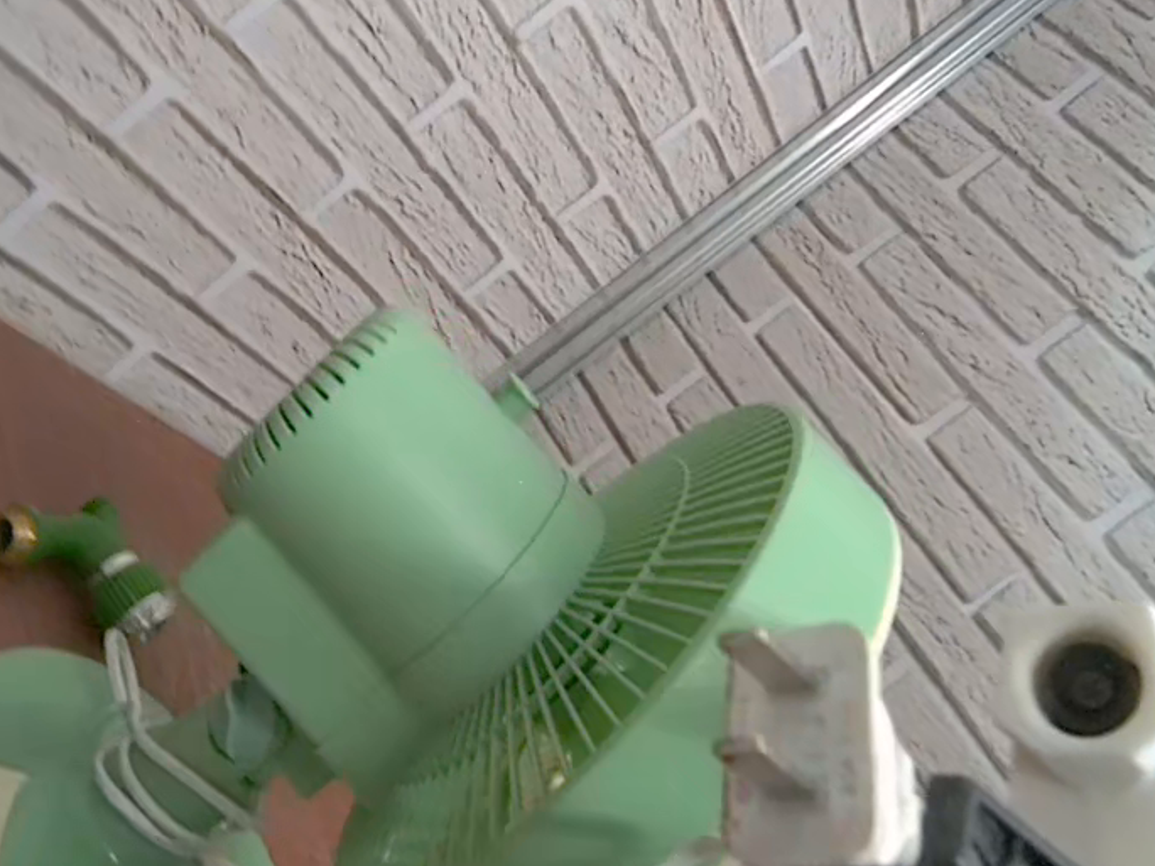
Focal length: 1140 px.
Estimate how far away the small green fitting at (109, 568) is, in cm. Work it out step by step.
Physical span ~ 8.4 cm
Opposite edges: (14, 506), (171, 609)
Span in pixels = sqrt((171 - 14)**2 + (609 - 506)**2) = 188 px
Depth = focal length * physical span / span in pixels = 1140 * 8.4 / 188 = 50.9 cm
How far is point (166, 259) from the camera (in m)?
0.715
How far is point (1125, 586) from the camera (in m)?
0.713
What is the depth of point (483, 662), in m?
0.356
